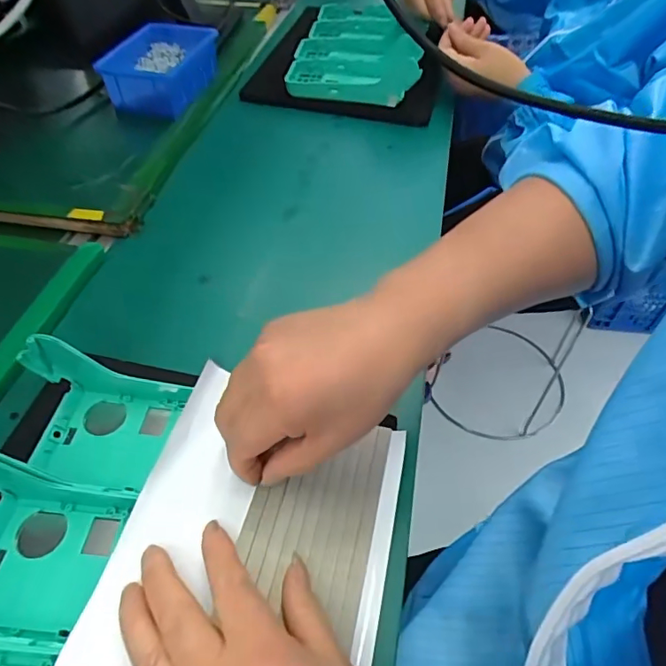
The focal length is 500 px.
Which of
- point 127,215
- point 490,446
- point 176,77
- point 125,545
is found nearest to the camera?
point 125,545

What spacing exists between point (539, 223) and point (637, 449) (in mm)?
143

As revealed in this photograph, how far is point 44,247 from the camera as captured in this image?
1.448ft

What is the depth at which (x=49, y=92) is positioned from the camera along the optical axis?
28.22 inches

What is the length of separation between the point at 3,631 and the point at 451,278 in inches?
11.34

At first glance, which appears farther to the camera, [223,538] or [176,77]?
[176,77]

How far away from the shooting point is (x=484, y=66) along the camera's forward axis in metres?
0.623

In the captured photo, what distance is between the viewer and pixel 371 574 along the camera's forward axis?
287 mm

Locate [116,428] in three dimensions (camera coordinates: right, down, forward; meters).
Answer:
(-0.144, 0.063, 0.331)

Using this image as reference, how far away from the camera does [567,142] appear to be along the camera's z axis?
0.288 meters

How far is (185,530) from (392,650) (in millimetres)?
131

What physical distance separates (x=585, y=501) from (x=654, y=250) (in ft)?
0.518

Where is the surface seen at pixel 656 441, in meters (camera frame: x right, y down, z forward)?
(0.119, 0.040, 0.183)

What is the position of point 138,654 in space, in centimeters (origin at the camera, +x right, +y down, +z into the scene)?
(-8.6, 14.3, 22.1)

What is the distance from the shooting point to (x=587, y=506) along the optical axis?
0.609ft

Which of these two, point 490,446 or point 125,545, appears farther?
point 490,446

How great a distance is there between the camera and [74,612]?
0.257 meters

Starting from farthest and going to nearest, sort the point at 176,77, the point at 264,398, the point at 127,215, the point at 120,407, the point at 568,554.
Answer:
the point at 176,77 → the point at 127,215 → the point at 120,407 → the point at 264,398 → the point at 568,554

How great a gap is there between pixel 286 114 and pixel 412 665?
58.9cm

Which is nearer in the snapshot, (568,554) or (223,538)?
(568,554)

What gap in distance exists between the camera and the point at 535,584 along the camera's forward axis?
18.3 centimetres

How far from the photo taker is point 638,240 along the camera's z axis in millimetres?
276

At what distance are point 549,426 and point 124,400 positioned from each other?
39.44 inches
